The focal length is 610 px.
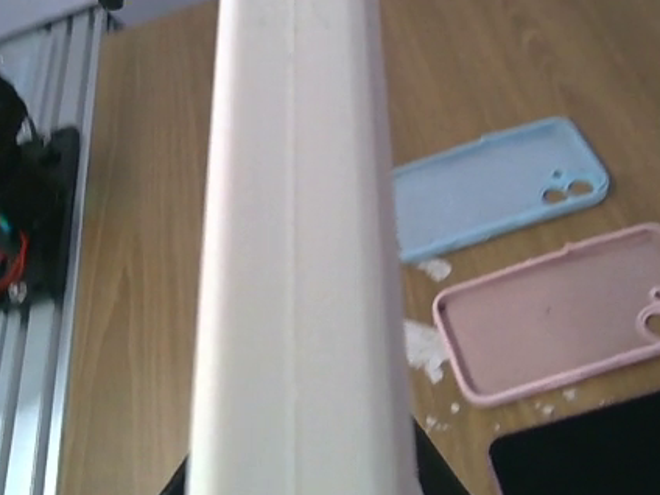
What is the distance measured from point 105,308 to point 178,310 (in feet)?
0.210

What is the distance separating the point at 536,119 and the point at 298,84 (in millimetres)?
427

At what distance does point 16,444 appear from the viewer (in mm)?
420

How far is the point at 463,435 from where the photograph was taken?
349 millimetres

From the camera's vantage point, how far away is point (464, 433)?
1.146ft

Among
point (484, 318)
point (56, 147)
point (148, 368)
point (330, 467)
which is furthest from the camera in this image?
point (56, 147)

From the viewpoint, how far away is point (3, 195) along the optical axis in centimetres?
47.6

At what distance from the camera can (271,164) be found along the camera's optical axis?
0.060 metres

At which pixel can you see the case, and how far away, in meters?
(540, 326), 0.366 meters

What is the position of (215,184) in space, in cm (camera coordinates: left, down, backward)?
(1.1, -0.6, -6.0)

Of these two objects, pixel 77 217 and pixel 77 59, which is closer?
pixel 77 217

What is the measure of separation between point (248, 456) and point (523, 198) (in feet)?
1.296

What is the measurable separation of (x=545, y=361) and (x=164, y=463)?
0.781 feet

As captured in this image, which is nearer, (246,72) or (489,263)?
(246,72)

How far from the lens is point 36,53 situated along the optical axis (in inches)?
27.33

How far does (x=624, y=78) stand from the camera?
1.487ft

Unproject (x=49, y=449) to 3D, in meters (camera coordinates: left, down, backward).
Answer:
(0.190, 0.136, -0.412)

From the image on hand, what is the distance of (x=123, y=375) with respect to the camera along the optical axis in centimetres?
42.6
